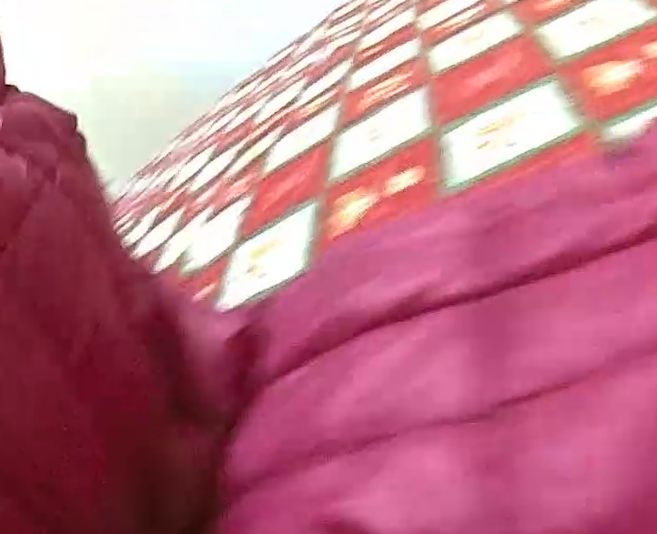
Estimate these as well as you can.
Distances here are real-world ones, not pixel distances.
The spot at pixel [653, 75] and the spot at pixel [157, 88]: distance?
Approx. 212.6cm.
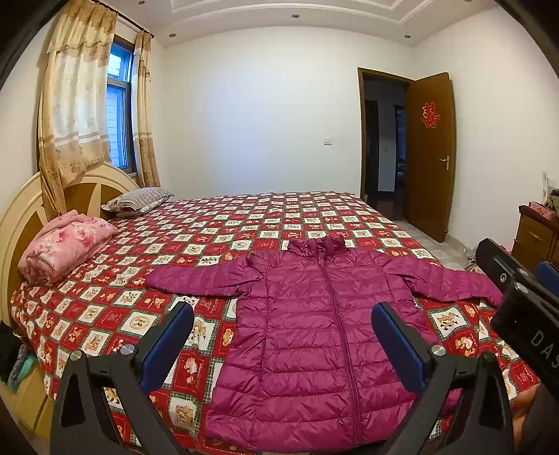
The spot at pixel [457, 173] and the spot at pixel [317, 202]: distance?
Approx. 174.0cm.
